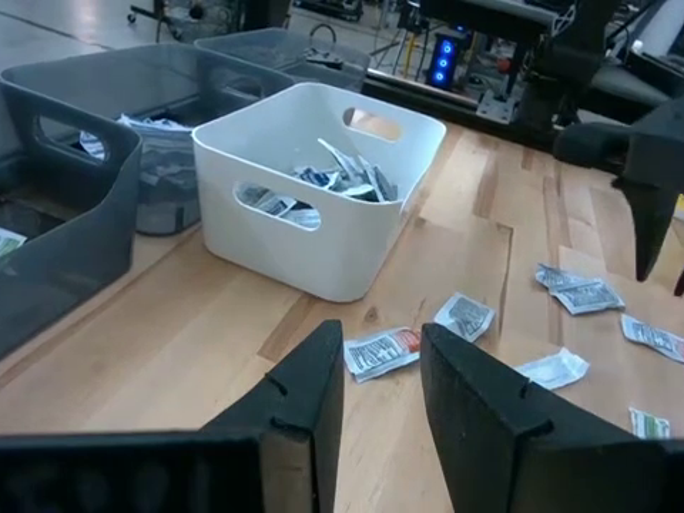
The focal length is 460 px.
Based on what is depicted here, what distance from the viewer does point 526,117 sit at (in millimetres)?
663

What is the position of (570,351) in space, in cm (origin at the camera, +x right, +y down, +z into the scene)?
(16.0, 6.6, 31.9)

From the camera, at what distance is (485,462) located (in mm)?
70

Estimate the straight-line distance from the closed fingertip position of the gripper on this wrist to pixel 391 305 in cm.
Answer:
21.5

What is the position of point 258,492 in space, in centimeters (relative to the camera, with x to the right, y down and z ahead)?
(-0.7, 1.9, 3.7)

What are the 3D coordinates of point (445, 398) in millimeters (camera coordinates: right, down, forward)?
(20, 27, 87)

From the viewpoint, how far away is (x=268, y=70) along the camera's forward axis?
1.589ft

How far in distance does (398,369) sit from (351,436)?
0.181 feet

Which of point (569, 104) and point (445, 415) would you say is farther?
point (569, 104)

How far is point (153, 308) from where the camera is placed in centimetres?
28.1

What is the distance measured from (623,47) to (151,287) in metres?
1.207

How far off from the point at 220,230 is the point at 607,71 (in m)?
0.963

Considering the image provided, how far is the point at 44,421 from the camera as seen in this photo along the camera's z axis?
21.1 cm

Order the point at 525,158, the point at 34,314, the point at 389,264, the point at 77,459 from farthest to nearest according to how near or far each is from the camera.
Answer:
the point at 525,158, the point at 389,264, the point at 34,314, the point at 77,459

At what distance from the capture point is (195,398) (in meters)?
0.236

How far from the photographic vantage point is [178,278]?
0.307 metres

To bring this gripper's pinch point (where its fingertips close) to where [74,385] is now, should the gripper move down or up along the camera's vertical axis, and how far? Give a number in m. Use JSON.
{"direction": "down", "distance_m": 0.044}

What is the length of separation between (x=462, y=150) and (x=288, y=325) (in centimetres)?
41.0

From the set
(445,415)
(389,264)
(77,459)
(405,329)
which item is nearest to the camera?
(77,459)

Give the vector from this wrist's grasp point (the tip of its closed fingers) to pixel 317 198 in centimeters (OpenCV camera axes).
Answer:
(-2.5, -5.3, 15.8)

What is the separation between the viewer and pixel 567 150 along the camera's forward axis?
12.98 inches

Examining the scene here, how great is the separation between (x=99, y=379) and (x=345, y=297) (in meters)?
0.153

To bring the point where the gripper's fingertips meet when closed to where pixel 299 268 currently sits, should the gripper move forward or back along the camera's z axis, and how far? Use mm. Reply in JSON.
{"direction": "forward", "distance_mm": 197}

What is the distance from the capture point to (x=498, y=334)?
0.320m

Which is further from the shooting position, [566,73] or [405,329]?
[566,73]

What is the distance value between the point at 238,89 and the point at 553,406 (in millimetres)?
506

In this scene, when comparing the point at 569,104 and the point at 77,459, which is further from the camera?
the point at 569,104
